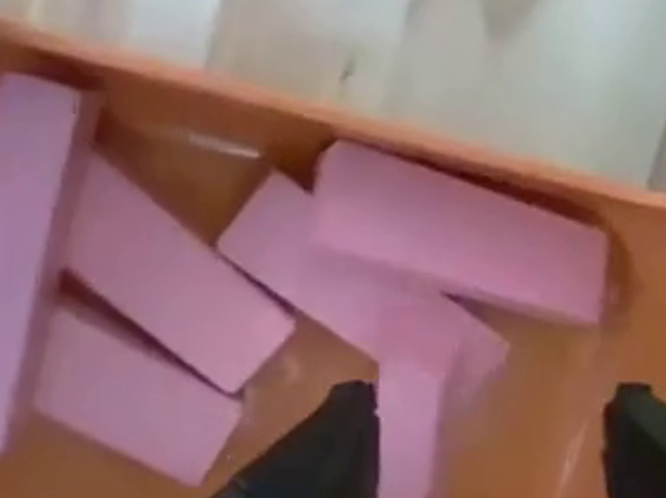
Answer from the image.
the pink block located at (x=472, y=243) grip opening: 2.5 centimetres
depth to the pink block located at (x=472, y=243): 17.6 centimetres
the pink block located at (x=472, y=243) longest dimension: 7.2 centimetres
